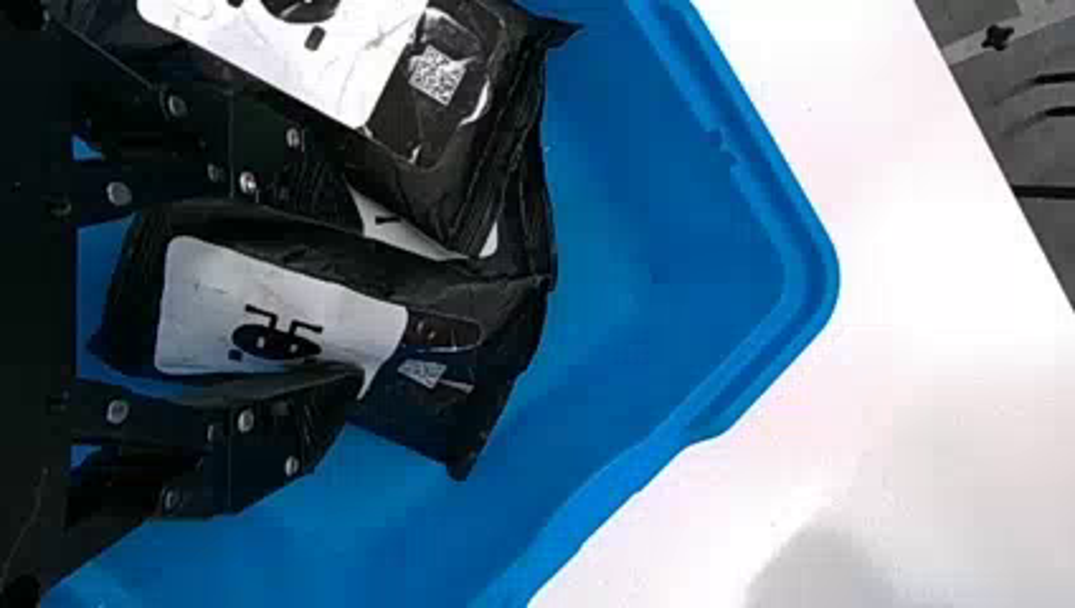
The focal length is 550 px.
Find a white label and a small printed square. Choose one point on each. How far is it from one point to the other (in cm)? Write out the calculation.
White label: at (254, 320), depth ≈ 15.7 cm
Small printed square: at (437, 72), depth ≈ 17.2 cm
Offset across the image ≈ 9.2 cm
Depth offset = 17.2 − 15.7 = 1.5 cm
Distance = √(offset across the image² + depth offset²) = √(9.2² + 1.5²) = 9.3 cm
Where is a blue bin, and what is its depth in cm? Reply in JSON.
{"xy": [695, 295], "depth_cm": 22.6}
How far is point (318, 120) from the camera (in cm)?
16.3
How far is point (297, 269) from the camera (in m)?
0.156
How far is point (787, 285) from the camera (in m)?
0.191
